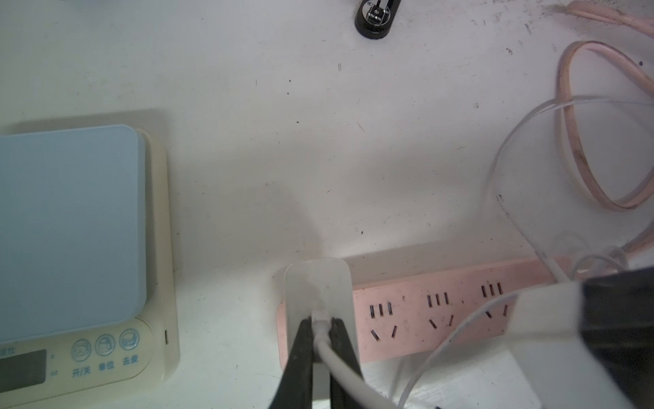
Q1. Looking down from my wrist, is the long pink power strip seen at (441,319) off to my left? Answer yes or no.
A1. No

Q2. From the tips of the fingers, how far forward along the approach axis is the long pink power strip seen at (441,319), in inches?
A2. About 1.8 in, forward only.

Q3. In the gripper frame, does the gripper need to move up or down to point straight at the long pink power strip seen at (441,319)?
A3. Move the gripper down.

